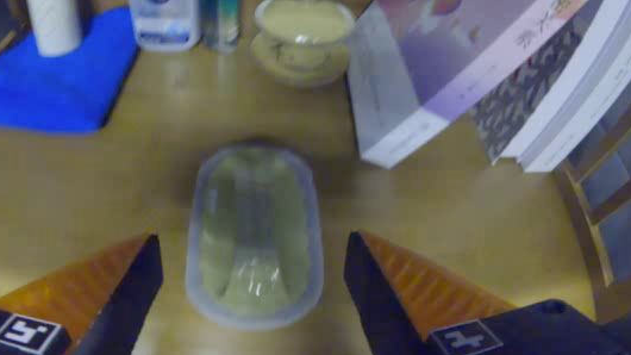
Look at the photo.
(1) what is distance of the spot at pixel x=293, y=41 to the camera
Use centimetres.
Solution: 26.9 centimetres
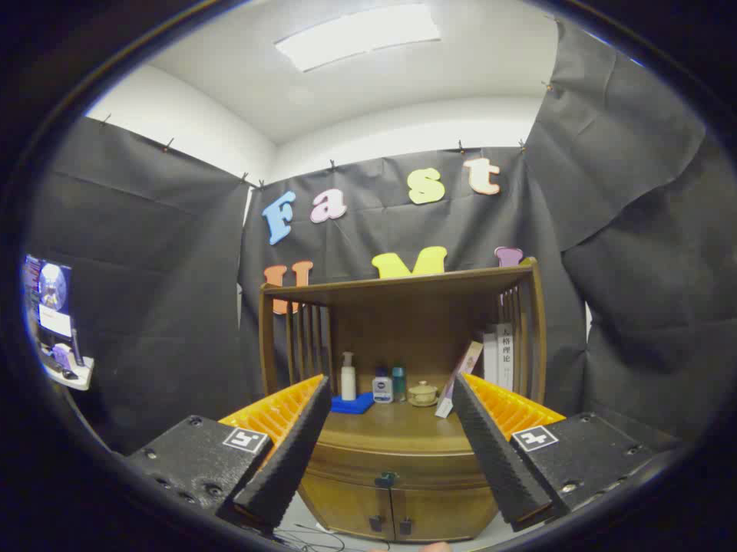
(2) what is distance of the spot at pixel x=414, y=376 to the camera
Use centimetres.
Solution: 69.7 centimetres
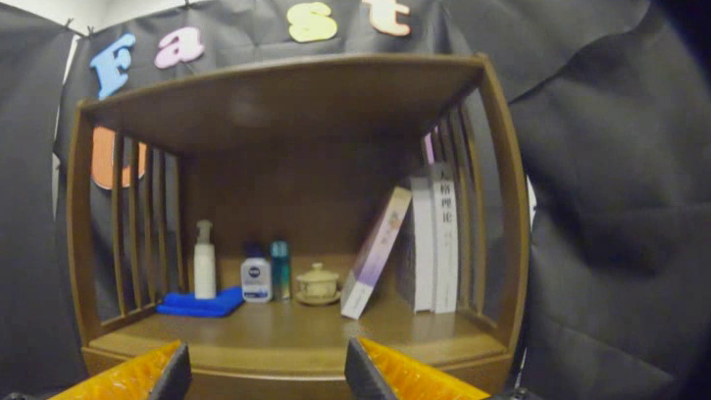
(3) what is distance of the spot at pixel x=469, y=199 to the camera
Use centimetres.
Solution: 47.1 centimetres
